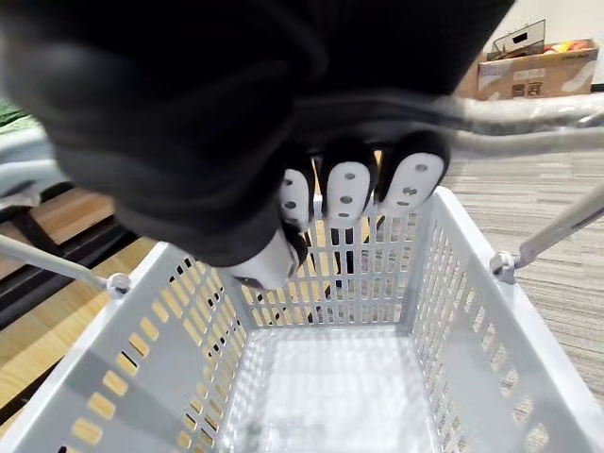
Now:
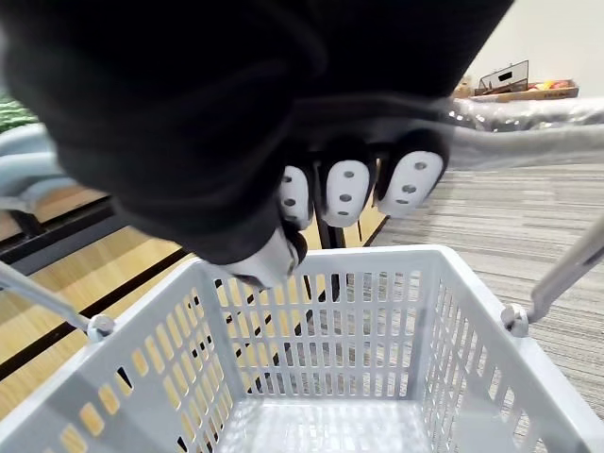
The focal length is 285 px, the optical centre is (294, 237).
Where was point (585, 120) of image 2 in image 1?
moved
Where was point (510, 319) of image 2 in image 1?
moved
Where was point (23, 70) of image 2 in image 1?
on the gripper
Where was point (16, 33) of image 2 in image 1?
on the gripper
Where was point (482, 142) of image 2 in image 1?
on the gripper
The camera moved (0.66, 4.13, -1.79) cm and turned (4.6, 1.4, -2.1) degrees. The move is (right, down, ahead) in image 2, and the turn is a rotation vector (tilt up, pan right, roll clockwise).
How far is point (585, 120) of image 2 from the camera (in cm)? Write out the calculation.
In image 1: it moved, so can't triangulate
Estimated depth ≈ 6.7 cm
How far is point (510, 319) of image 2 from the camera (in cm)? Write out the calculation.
In image 1: it moved, so can't triangulate
Estimated depth ≈ 13.9 cm
